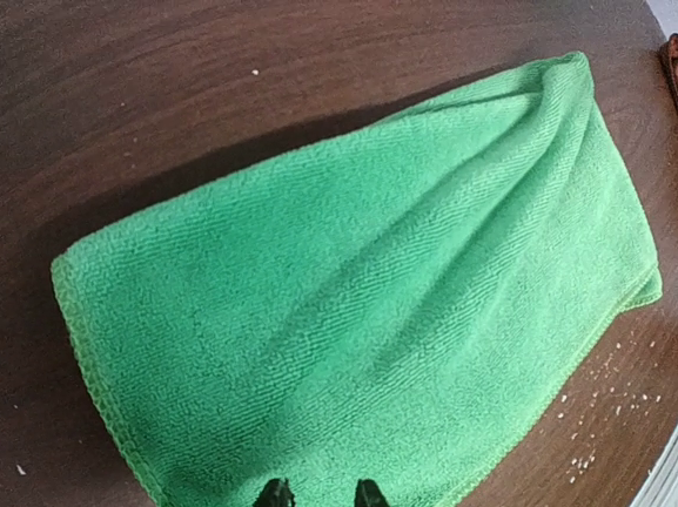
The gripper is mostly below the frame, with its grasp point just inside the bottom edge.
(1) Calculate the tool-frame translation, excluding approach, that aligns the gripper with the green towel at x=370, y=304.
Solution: right: 0.016 m, up: 0.031 m
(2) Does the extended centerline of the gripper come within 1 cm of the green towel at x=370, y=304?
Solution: no
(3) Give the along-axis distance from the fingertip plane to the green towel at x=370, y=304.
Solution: 0.052 m
